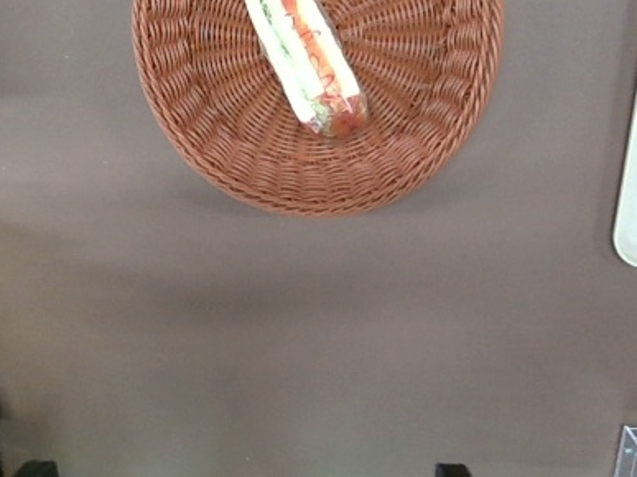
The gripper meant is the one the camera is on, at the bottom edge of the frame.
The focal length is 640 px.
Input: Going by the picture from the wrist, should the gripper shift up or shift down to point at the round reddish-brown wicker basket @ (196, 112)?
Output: Up.
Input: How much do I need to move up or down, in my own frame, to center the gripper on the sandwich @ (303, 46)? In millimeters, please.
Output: 162 mm up.
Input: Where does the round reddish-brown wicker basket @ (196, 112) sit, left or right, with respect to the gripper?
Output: Left.
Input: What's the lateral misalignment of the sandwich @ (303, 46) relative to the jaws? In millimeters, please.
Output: 17 mm to the right.
